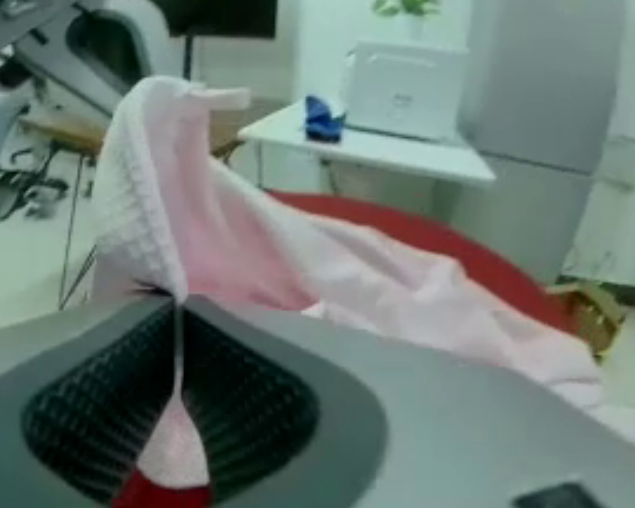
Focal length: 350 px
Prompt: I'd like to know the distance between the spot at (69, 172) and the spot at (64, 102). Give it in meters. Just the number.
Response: 2.29

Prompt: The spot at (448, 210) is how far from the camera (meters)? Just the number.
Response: 1.49

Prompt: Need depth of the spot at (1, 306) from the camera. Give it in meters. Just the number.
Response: 1.08

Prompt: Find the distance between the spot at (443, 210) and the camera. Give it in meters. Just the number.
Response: 1.55

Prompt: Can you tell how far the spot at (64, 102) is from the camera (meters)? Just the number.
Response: 0.15

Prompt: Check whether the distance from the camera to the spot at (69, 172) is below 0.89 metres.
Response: no

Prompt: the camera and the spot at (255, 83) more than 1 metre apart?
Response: yes

